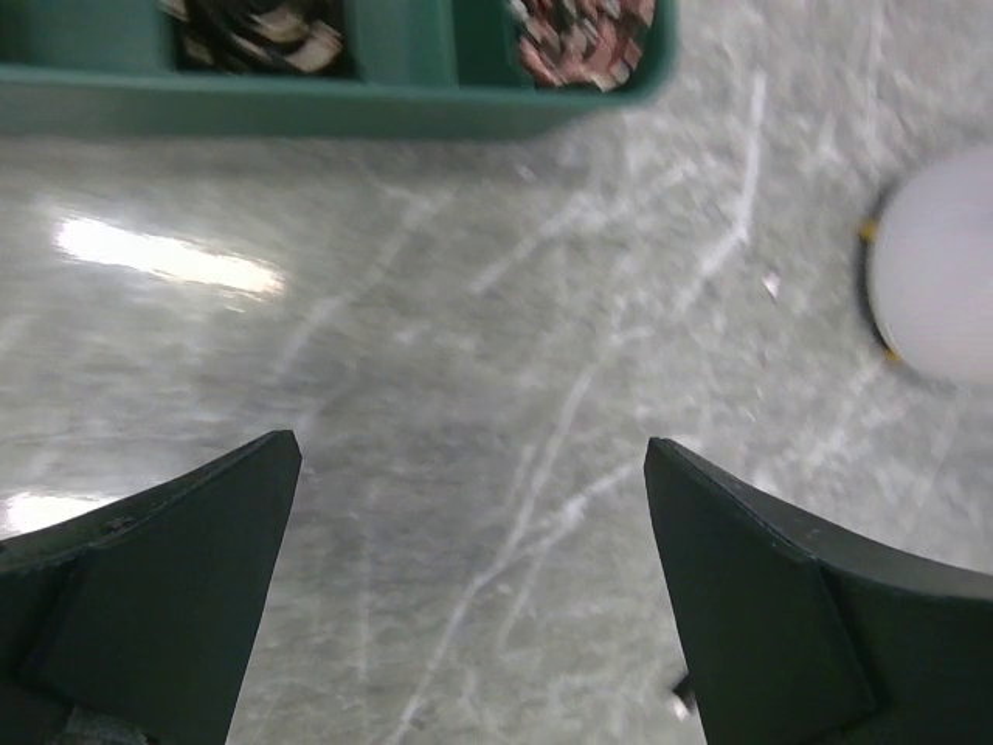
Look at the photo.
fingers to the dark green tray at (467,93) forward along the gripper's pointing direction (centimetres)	12.4
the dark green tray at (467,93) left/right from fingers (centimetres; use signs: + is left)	0.5
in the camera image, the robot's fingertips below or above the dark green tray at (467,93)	below
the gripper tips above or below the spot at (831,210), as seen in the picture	below
